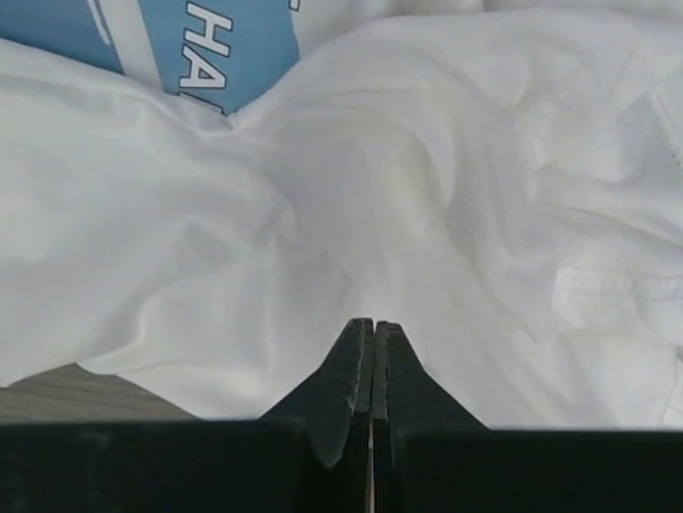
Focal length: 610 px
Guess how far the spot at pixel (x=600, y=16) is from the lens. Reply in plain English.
The depth is 14.8 centimetres.
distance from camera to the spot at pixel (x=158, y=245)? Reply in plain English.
That's 17.4 centimetres.
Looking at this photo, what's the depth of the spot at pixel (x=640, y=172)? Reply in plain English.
Depth: 16.6 centimetres.
